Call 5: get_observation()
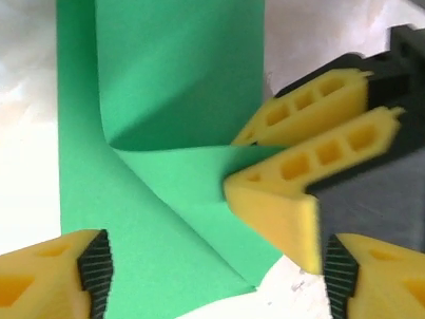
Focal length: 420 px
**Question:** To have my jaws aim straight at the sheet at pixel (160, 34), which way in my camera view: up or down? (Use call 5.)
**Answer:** Up

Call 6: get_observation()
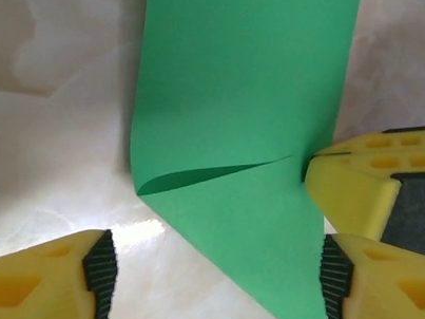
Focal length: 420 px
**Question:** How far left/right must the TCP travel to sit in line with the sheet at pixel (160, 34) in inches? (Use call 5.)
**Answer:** Left 0.9 inches

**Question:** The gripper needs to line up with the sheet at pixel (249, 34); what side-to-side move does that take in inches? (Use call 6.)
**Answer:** Right 0.4 inches

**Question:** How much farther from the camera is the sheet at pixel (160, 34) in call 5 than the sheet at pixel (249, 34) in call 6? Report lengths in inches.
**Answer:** 0.9 inches

